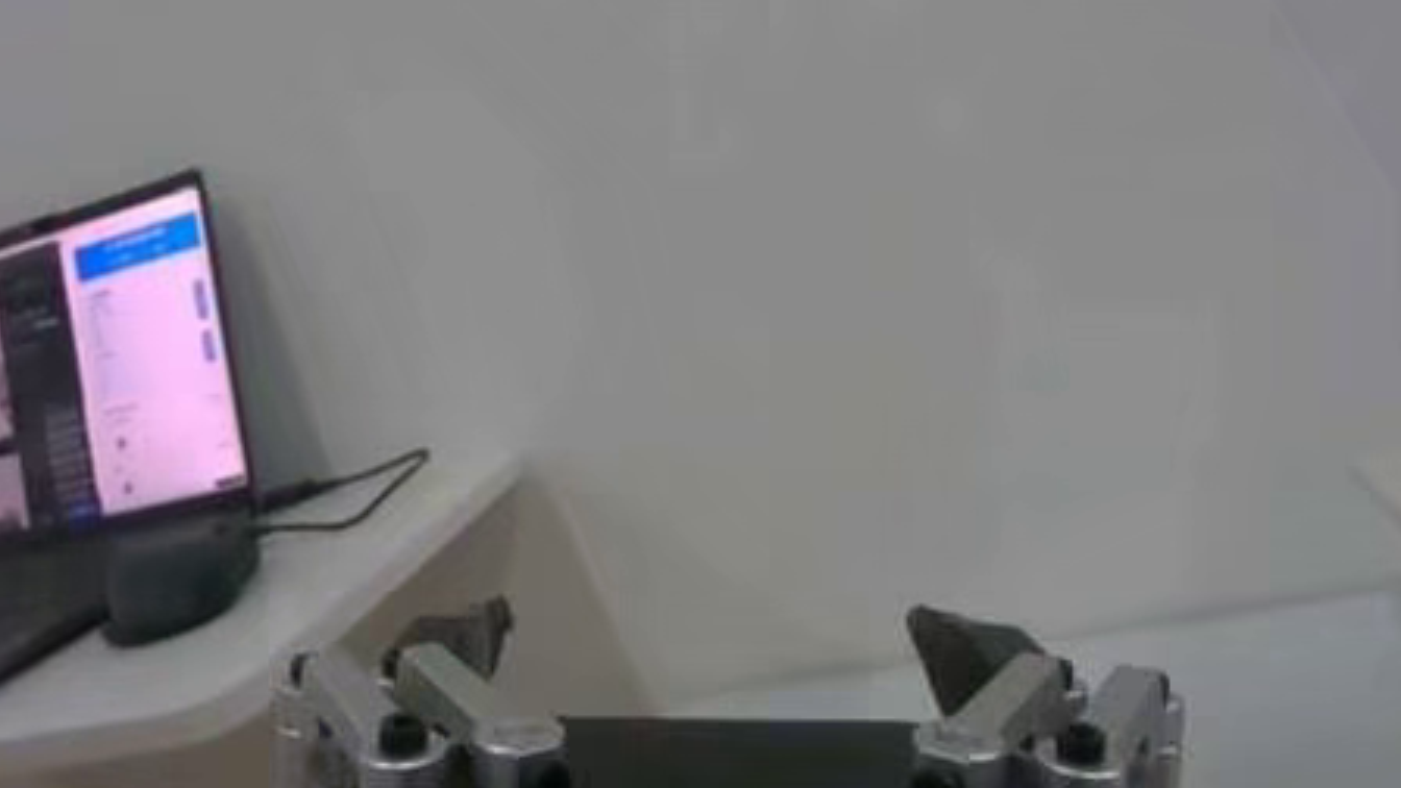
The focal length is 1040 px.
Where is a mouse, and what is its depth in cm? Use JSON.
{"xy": [173, 583], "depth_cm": 50.8}
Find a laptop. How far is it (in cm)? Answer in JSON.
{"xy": [39, 348], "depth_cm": 76.9}
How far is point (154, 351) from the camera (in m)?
0.736
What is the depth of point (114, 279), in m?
0.748
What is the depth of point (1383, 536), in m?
0.601
